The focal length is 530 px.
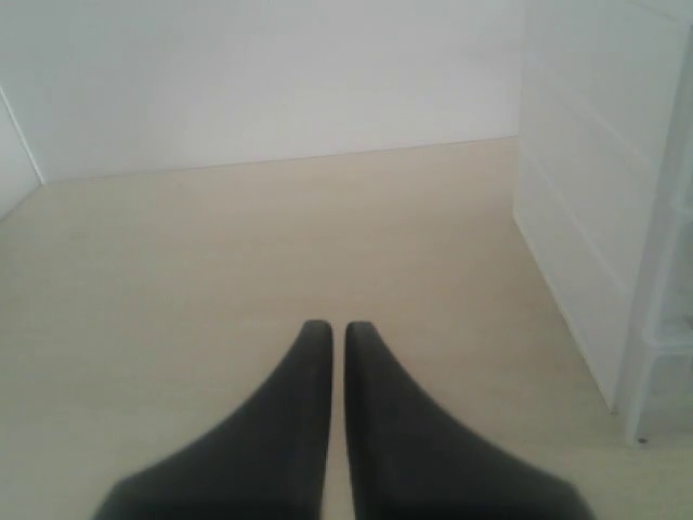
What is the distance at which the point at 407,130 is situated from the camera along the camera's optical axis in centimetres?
58.6

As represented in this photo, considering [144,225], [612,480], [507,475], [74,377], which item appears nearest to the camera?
[507,475]

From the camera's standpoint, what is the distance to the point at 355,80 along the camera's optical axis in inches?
21.95

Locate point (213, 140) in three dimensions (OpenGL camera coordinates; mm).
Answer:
(-145, 107, -596)

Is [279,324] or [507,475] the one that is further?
[279,324]

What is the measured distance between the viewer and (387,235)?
440 mm

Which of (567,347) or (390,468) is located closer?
(390,468)

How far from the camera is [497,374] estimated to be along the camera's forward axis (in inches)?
11.85

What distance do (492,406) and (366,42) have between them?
1.262ft

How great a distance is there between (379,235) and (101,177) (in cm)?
35.8

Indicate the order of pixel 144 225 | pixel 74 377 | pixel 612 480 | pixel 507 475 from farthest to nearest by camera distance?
pixel 144 225 → pixel 74 377 → pixel 612 480 → pixel 507 475

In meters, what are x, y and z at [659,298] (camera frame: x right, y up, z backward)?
(0.130, -0.026, -0.222)

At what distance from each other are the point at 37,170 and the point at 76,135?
0.204ft

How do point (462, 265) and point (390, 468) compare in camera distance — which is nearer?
point (390, 468)

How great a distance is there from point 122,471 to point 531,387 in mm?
217

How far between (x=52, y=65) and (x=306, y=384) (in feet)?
1.934

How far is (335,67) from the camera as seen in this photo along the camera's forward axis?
0.551 m

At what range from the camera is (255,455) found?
64mm

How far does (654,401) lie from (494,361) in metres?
0.083

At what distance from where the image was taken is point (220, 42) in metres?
0.540

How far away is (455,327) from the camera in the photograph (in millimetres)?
336

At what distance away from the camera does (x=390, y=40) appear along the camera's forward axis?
0.535 metres

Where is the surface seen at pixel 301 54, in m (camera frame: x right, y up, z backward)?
(-0.044, 0.185, -0.545)
